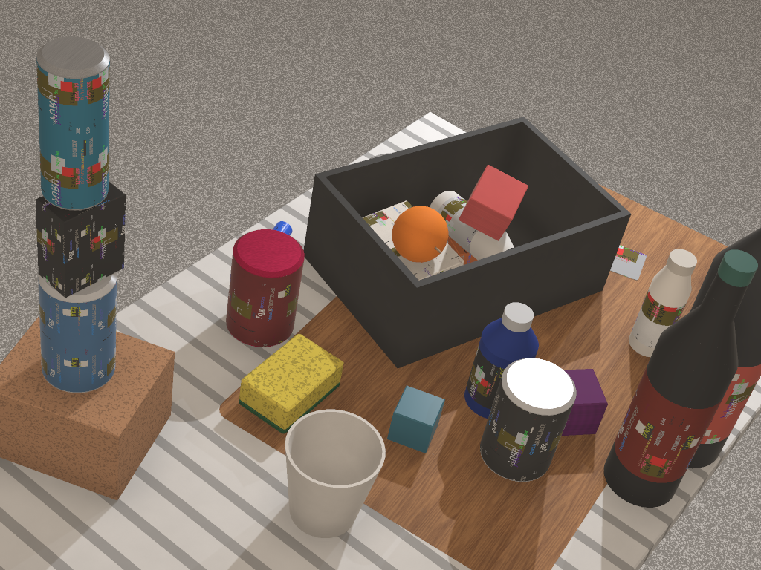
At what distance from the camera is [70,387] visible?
44.15 inches

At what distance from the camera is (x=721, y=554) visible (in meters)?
2.40

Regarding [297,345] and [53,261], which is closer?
[53,261]

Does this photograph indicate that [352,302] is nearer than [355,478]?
No

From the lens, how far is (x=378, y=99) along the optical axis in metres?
3.36

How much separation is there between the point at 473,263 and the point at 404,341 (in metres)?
0.11

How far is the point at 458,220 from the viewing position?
55.57 inches

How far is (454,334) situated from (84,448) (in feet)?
1.42

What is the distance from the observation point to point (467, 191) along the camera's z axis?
1.55 m

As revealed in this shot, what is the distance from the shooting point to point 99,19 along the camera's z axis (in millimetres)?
3439

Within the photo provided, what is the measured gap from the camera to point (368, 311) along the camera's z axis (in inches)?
53.78

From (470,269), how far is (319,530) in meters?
0.32

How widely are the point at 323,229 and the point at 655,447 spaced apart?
1.444 feet

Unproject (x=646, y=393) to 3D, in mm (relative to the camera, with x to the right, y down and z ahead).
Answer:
(252, 103, 1185)

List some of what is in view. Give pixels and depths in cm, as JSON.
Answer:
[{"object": "can", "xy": [78, 335], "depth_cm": 107.8}, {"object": "box", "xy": [88, 422], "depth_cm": 110.9}]

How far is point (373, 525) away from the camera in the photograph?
46.89 inches

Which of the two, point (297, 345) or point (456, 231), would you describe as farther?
point (456, 231)

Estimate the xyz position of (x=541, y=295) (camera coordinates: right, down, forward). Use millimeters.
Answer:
(183, 12, 1421)
